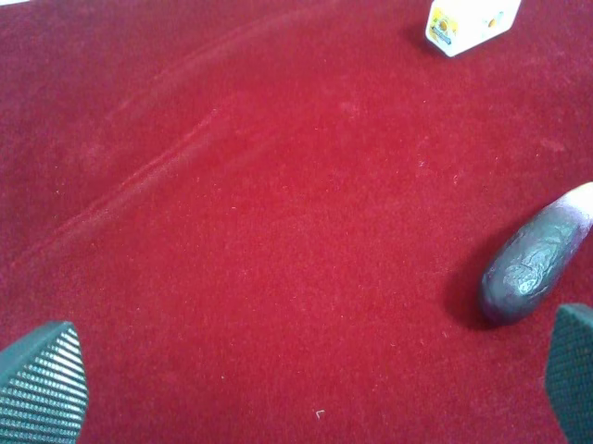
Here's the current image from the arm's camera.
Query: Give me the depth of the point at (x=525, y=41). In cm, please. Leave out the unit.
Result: 55.9
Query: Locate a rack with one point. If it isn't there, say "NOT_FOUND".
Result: NOT_FOUND
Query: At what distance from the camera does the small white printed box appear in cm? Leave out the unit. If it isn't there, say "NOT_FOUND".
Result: 51.0
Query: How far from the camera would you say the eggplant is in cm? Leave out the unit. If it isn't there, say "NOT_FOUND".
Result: 36.8
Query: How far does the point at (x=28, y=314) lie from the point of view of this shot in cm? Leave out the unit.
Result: 38.6
